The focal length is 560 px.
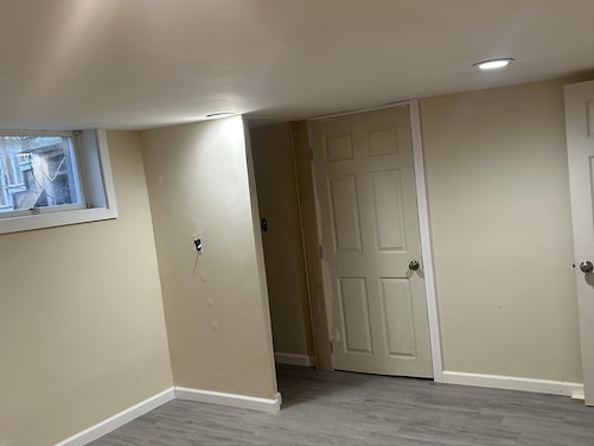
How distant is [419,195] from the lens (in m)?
3.79

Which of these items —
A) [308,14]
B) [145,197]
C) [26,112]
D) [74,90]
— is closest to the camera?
[308,14]

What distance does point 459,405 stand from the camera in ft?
11.5

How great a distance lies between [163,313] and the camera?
4078mm

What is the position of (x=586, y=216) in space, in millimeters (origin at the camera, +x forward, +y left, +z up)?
(3145, -1635, 36)

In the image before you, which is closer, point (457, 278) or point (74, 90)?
point (74, 90)

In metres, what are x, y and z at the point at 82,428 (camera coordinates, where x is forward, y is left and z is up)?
(3.50, 1.34, -1.28)

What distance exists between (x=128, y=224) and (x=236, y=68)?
2.05 meters

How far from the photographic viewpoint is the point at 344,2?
147 centimetres

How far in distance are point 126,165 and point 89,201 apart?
345mm

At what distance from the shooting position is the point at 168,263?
4017 mm

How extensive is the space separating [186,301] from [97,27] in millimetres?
2720

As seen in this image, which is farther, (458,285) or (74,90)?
(458,285)

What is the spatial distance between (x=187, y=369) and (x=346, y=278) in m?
1.34

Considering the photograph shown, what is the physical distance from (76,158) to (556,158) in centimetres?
302

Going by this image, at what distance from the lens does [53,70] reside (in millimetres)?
1877

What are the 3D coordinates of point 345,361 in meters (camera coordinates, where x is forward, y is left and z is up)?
(4.31, -0.38, -1.07)

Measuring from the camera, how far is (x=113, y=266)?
374cm

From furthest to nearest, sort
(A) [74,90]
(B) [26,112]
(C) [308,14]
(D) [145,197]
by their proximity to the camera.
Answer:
(D) [145,197] > (B) [26,112] > (A) [74,90] > (C) [308,14]

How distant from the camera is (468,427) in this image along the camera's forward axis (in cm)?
317

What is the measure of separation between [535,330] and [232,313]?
1947 mm

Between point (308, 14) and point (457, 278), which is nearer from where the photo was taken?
point (308, 14)

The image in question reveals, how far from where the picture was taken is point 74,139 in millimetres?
3685
